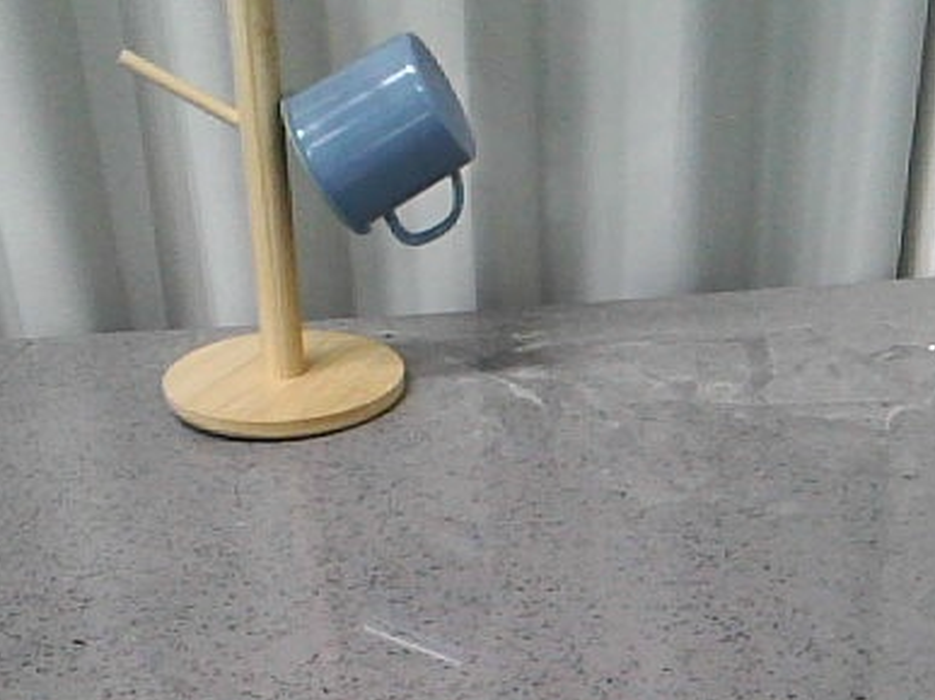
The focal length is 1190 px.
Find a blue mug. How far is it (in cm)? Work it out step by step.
Location: (378, 133)
Edges: (321, 191), (462, 110)
Size in the image = √((462 − 321)² + (191 − 110)²) = 163 px
Physical size ≈ 7.8 cm
Depth = focal length × physical size / size in the image = 1190 × 7.8 / 163 = 56.9 cm
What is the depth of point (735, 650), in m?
0.400
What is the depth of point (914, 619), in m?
0.410
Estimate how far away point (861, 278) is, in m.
0.760
